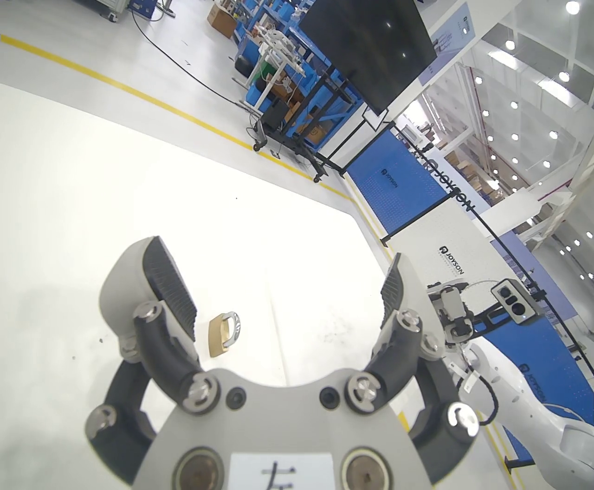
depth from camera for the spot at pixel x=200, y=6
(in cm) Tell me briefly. Approximately 423 cm.
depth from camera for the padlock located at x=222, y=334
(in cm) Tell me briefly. Approximately 26 cm.
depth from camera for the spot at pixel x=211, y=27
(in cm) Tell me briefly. Approximately 386 cm.
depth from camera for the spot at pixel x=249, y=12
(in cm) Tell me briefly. Approximately 424 cm.
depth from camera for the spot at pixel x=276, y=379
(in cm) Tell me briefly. Approximately 31 cm.
